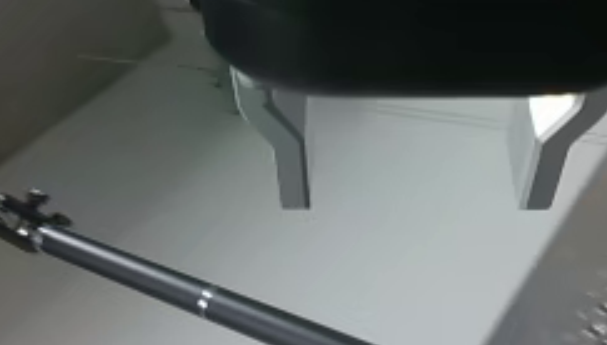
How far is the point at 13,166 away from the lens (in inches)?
100.16

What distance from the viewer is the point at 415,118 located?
205.5cm

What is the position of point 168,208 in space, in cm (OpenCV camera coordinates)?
(-36.0, 9.6, 207.2)

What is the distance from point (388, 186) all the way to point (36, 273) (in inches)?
37.40

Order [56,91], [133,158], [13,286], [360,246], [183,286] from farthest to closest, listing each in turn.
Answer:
[56,91], [133,158], [13,286], [360,246], [183,286]

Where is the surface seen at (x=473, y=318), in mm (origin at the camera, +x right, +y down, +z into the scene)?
(329, 283, 1464)

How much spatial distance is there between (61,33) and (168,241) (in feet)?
3.443

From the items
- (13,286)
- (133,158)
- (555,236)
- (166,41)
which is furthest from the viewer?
(166,41)

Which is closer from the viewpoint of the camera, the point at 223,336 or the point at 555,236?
the point at 555,236

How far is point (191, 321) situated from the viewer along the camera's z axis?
1.717 meters

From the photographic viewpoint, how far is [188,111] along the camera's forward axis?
248.6 cm

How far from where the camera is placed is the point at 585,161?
1671mm

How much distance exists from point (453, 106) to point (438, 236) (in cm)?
44.0

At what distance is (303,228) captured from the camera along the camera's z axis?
1830 mm

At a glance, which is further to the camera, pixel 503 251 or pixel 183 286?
pixel 503 251

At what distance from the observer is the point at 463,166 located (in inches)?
71.69

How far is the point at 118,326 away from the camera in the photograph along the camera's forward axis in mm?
1778

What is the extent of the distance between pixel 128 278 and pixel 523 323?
385mm

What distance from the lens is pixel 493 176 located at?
5.749 feet

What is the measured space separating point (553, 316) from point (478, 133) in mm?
1438

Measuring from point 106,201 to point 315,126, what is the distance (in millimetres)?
630

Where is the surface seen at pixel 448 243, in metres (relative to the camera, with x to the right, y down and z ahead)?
(0.313, 0.154, 1.633)

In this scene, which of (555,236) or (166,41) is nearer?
(555,236)
